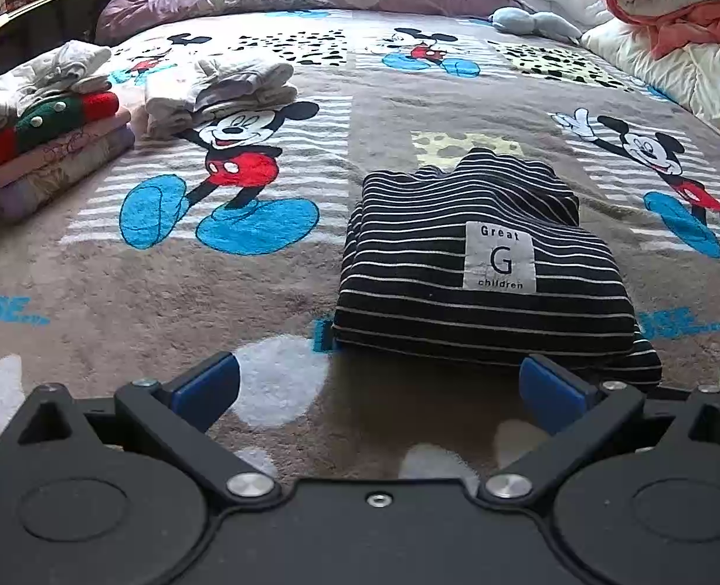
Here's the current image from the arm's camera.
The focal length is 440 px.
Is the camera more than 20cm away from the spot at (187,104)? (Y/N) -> Y
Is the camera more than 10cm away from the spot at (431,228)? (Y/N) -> Y
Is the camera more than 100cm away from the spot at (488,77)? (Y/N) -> N
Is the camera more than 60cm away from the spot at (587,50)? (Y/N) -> Y
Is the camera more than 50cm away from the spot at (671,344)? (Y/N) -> N
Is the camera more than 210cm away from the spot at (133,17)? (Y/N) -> N
